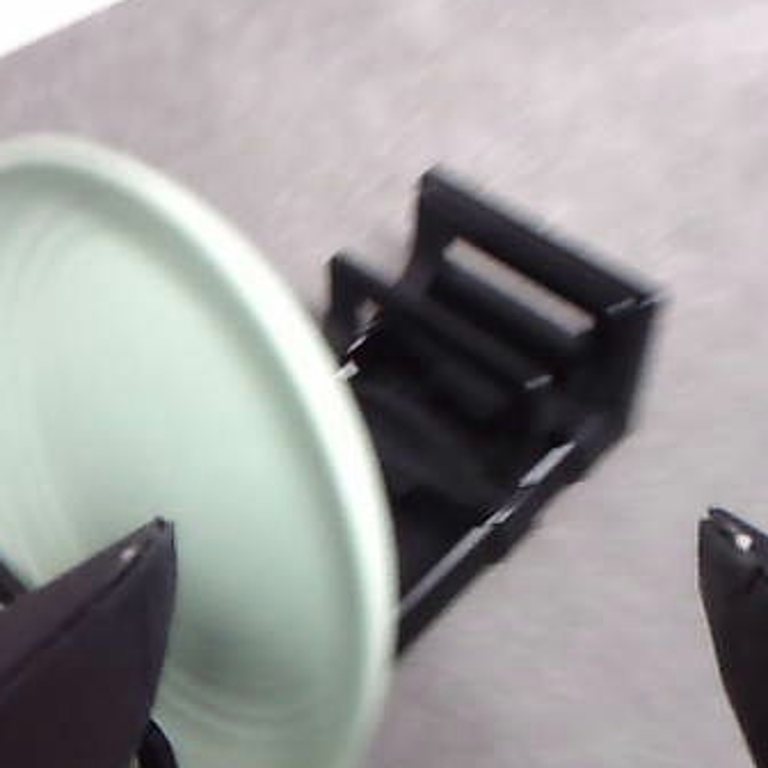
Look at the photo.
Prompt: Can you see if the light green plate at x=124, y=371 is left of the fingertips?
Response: yes

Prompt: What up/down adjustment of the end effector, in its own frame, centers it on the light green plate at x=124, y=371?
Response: 1.8 in down

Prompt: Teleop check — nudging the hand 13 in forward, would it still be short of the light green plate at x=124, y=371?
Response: no

